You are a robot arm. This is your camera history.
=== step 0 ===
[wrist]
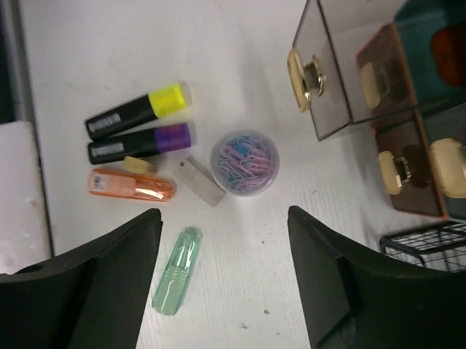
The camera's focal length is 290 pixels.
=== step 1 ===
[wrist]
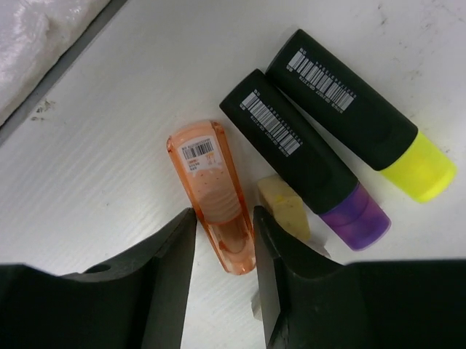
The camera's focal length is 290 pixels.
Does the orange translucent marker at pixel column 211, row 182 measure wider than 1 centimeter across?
yep
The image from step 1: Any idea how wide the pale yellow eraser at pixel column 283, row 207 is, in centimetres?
approx. 1.4 centimeters
